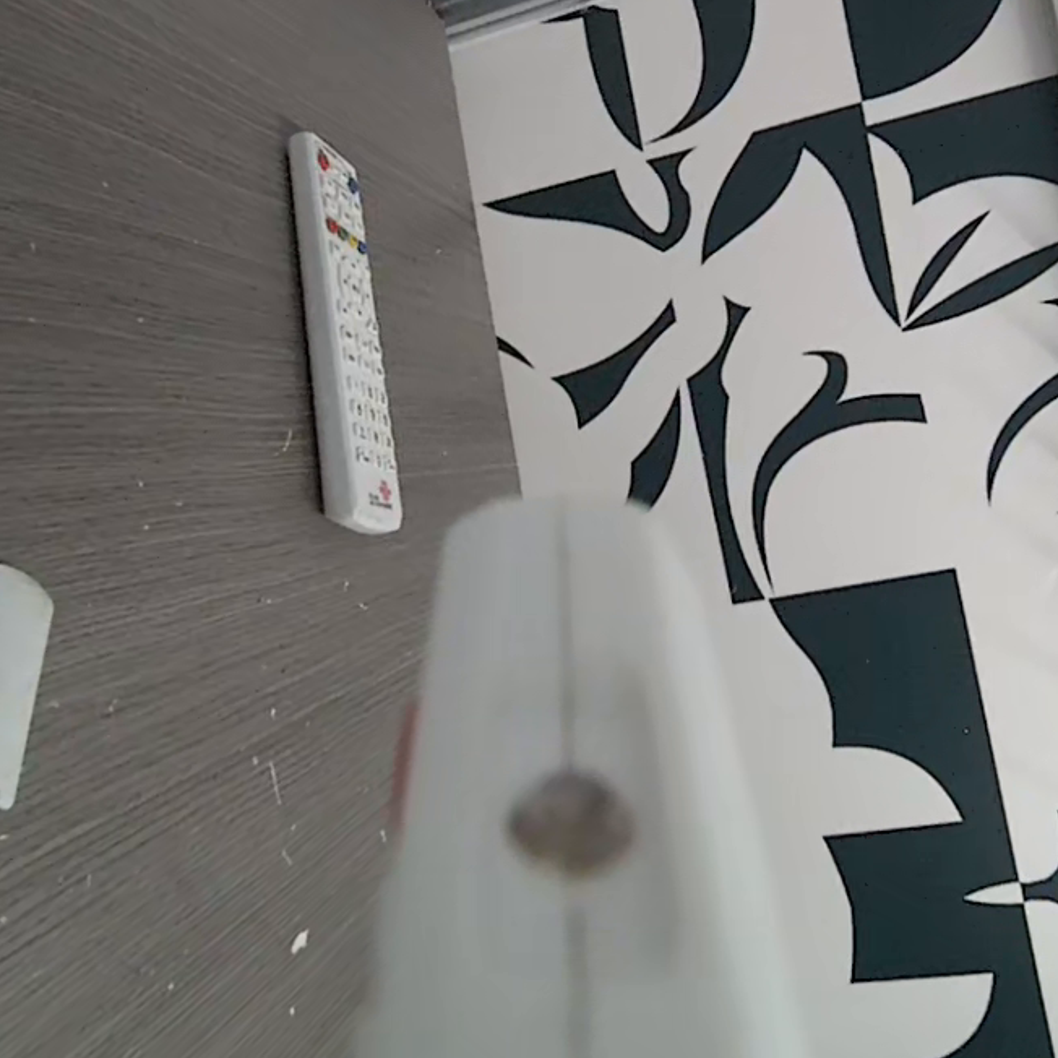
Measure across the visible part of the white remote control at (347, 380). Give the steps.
True size ≈ 18.4 cm
Edge pixels: (321, 141), (364, 532)
Size in pixels = √((364 − 321)² + (532 − 141)²) = 393 px
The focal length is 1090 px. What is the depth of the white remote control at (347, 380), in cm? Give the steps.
Distance from the camera = focal length × true size ÷ size in pixels = 1090 × 18.4 ÷ 393 = 51.0 cm
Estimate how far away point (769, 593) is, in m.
0.818
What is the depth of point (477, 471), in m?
0.720
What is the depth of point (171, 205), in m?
0.435
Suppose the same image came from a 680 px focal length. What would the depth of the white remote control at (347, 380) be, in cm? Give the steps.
Distance from the camera = focal length × true size ÷ size in pixels = 680 × 18.4 ÷ 393 = 31.8 cm
